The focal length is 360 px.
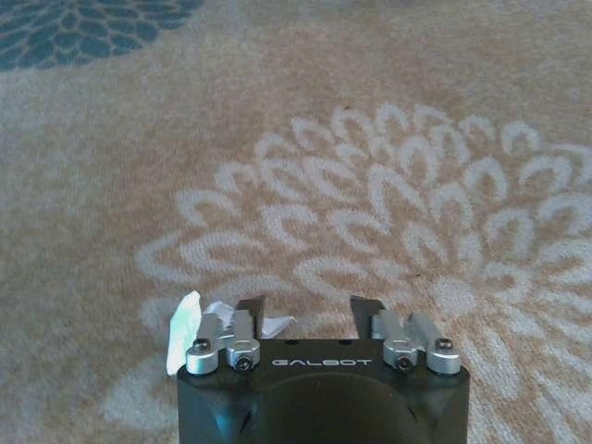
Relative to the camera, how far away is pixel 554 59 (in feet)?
1.457

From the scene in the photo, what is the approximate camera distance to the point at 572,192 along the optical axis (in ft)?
1.030

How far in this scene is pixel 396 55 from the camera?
1.452 ft

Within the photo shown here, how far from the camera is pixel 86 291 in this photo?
254mm

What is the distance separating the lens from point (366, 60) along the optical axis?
1.426 feet

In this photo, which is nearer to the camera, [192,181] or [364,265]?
[364,265]

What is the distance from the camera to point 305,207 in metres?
0.300

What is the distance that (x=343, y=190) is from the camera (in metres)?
0.311

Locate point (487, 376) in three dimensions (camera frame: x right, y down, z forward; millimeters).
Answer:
(119, 93, 222)

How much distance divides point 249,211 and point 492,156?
0.764 feet

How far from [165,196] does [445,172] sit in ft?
0.811

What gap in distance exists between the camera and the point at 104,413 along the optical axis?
0.210 m

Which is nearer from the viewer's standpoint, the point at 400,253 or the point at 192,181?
the point at 400,253

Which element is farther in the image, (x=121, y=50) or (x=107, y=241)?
(x=121, y=50)

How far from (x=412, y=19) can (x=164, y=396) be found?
1.760ft

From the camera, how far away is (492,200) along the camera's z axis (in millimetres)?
308

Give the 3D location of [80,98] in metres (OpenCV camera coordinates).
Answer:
(-0.229, -0.136, 0.385)

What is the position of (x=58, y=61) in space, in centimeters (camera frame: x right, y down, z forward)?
(-27.9, -19.5, 42.6)

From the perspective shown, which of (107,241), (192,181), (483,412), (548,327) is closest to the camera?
(483,412)

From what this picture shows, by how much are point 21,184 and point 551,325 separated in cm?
42.8

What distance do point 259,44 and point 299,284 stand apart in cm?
33.6

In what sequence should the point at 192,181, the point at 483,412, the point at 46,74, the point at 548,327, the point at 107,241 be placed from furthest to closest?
the point at 46,74
the point at 192,181
the point at 107,241
the point at 548,327
the point at 483,412

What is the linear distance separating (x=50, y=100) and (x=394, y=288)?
395mm
